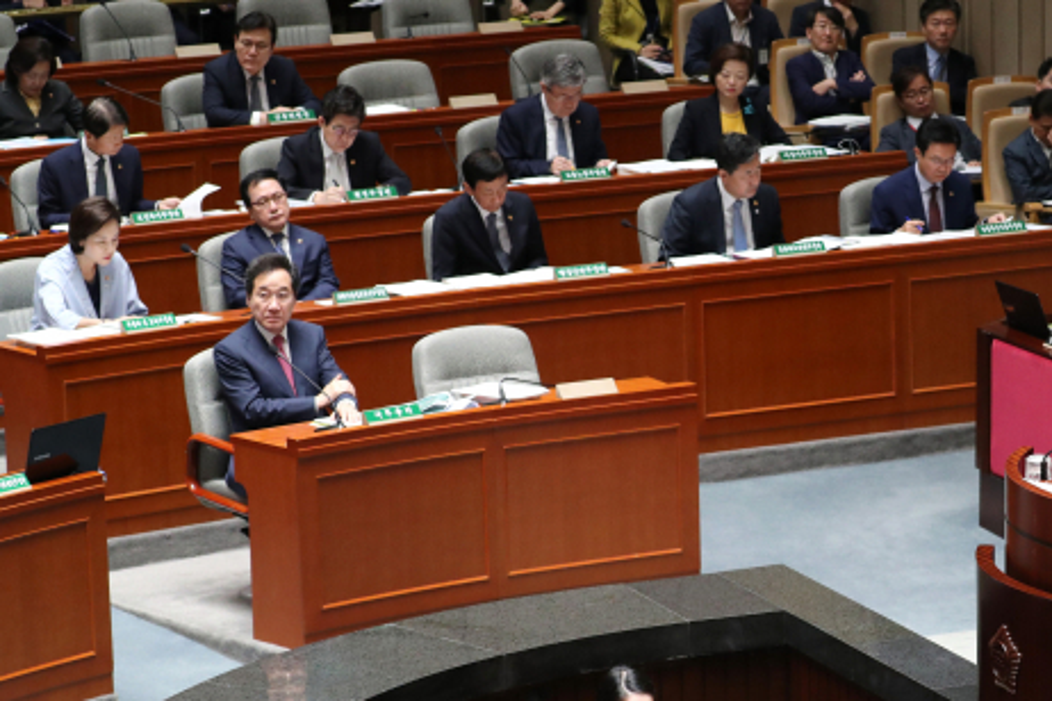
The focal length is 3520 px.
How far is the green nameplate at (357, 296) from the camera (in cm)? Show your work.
Endpoints: (332, 298), (388, 292)
Real size ≈ 18.7 cm
Size in pixels = √((388 - 332)² + (298 - 292)²) = 56 px
Distance = focal length × real size / size in pixels = 3520 × 18.7 / 56 = 1175.4 cm
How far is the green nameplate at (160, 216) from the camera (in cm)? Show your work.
Endpoints: (130, 218), (183, 213)
Real size ≈ 20.4 cm
Size in pixels = √((183 - 130)² + (218 - 213)²) = 53 px
Distance = focal length × real size / size in pixels = 3520 × 20.4 / 53 = 1354.9 cm
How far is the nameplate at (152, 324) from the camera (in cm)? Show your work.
Endpoints: (120, 326), (176, 318)
Real size ≈ 17.8 cm
Size in pixels = √((176 - 120)² + (326 - 318)²) = 57 px
Distance = focal length × real size / size in pixels = 3520 × 17.8 / 57 = 1099.2 cm
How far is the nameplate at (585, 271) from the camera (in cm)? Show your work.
Endpoints: (554, 274), (609, 268)
Real size ≈ 19.5 cm
Size in pixels = √((609 - 554)² + (274 - 268)²) = 55 px
Distance = focal length × real size / size in pixels = 3520 × 19.5 / 55 = 1248.0 cm
